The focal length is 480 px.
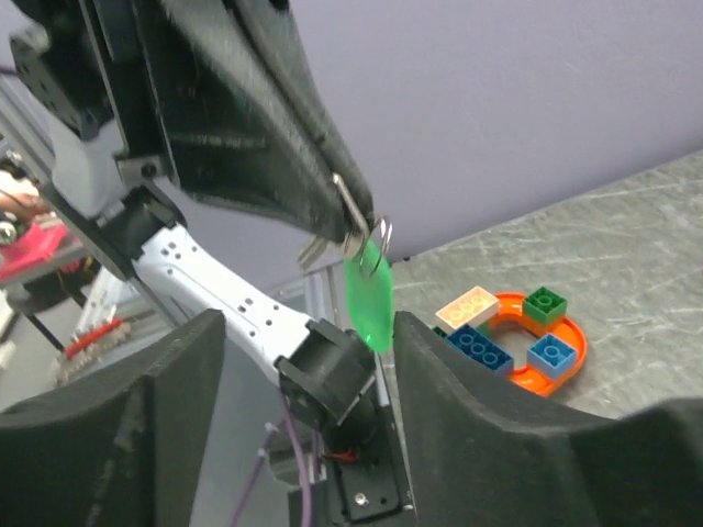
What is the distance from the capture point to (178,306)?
0.73 metres

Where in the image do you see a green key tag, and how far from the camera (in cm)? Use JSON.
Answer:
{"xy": [368, 299], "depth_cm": 15.0}

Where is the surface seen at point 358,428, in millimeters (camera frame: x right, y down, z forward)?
(6, 167, 482)

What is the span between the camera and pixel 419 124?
64.0cm

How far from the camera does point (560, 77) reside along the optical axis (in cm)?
62.9

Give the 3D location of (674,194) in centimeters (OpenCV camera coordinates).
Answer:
(41.6, -8.9, 63.3)

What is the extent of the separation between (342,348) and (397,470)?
145 mm

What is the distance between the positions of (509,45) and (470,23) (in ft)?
0.19

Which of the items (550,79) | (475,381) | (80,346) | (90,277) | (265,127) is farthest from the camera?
(90,277)

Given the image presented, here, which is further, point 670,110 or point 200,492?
point 670,110

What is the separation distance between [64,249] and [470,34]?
106.8 centimetres

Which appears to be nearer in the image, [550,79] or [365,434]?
[365,434]

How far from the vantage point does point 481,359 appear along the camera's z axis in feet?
1.58

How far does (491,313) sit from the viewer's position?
0.53 m

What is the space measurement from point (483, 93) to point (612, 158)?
233 millimetres

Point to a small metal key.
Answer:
(317, 250)

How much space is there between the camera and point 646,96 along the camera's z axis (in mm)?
661

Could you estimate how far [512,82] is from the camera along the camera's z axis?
0.62 m

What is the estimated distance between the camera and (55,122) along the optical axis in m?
0.32

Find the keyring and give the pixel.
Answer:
(378, 243)
